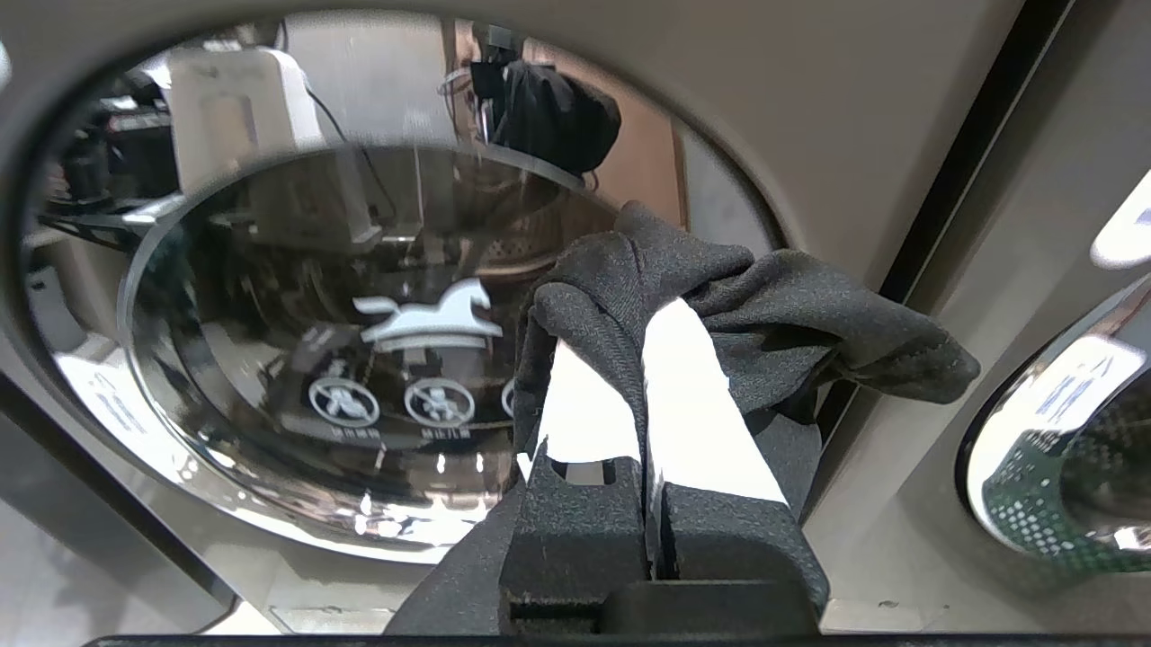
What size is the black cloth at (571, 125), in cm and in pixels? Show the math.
Actual span ≈ 6.1 cm
Edges: (503, 98), (614, 142)
Span in pixels = √((614 - 503)² + (142 - 98)²) = 119 px
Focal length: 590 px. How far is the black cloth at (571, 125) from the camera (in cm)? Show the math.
Distance = focal length · actual span / span in pixels = 590 · 6.1 / 119 = 30.2 cm
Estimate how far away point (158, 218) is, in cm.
32.8
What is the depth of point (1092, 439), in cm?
47.5
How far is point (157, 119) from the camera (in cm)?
28.5
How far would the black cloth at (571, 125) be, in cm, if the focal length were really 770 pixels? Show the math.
Distance = focal length · actual span / span in pixels = 770 · 6.1 / 119 = 39.5 cm
